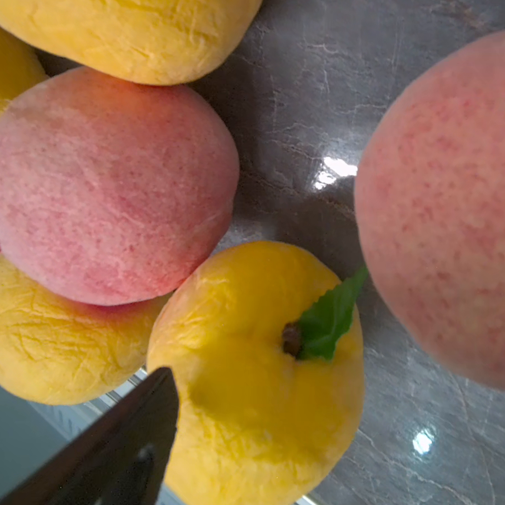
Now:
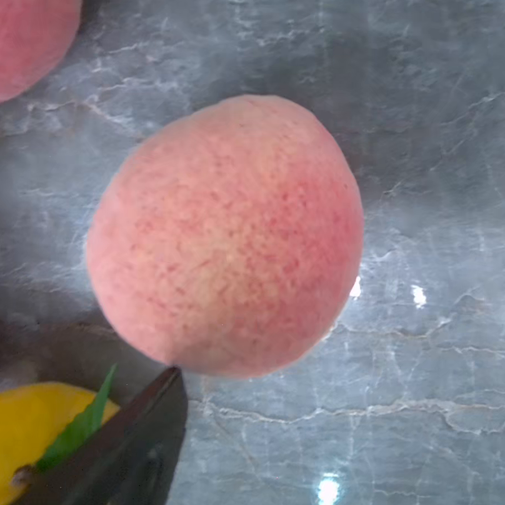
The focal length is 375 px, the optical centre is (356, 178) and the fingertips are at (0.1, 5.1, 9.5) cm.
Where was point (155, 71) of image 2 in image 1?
out of view
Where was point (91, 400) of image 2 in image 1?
[337, 281]
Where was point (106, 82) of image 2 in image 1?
out of view
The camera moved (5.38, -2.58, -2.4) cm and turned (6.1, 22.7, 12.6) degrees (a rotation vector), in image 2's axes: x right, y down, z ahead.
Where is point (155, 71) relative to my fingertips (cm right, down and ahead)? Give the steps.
In image 1: out of view, so can't triangulate
Depth ≈ 14.0 cm
Right of the camera ≈ -7.5 cm
Down from the camera ≈ -3.7 cm
From the fingertips = (right, down, depth) - fingertips = (-7.5, -3.7, 14.0) - (0.1, 5.1, 9.5) = (-7.6, -8.8, 4.5) cm
Is that point where the fingertips would close? no
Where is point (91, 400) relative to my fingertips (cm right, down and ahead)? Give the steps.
In image 1: (337, 281)
Lens distortion: small
Without the rotation = (337, 281) rotated by (-6.1, -22.7, -12.6) degrees = (206, 358)
Disparity in x = 206 - 91 = 115 px
Pixels from centre = 206 - 356 = -150 px
Depth = (focal length × move right - pixels from centre × move ahead) / disparity = (375 × 5.38 - (-150) × (-2.4)) / 115 = (2017.5 - 360) / 115 = 1657.5 / 115 = 14.4 cm
Right of the camera ≈ -10.2 cm
Down from the camera ≈ 8.0 cm
From the fingertips = (right, down, depth) - fingertips = (-10.2, 8.0, 14.4) - (0.1, 5.1, 9.5) = (-10.3, 2.9, 4.9) cm
Is that point where the fingertips would close? no
